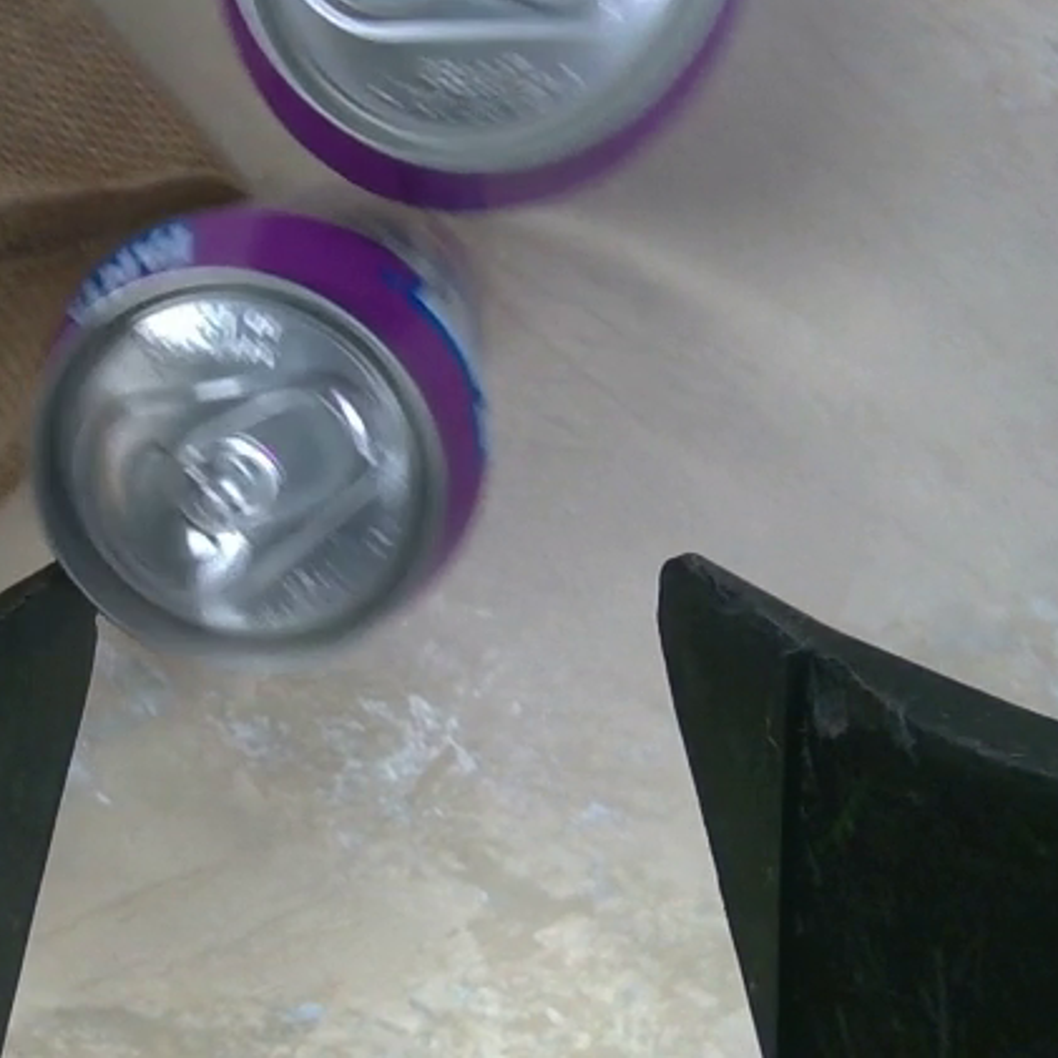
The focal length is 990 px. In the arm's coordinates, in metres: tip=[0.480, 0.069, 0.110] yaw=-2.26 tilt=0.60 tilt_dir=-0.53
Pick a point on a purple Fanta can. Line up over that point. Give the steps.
Purple Fanta can: pixel (471, 26)
Spot straight below the gripper: (376, 572)
Error right in the picture ~ 0.013 m
Error up in the picture ~ 0.073 m
Picture right, in the arm's axes = (cos(yaw), sin(yaw)) = (cos(-2.26), sin(-2.26)) = (-0.636, -0.772)
Picture up, in the arm's axes = (-sin(yaw), cos(yaw)) = (0.772, -0.636)
Move = error right * picture right + error up * picture up = 0.013 * (-0.636, -0.772) + 0.073 * (0.772, -0.636) = (0.048, -0.056) m
Target = tip + move = (0.480, 0.069) + (0.048, -0.056) = (0.528, 0.013) m
Length of the move = sqrt(0.048**2 + (-0.056)**2) = 0.074 m
Lined up before moving (within 0.02 m)? 0.074 >= 0.02, so no
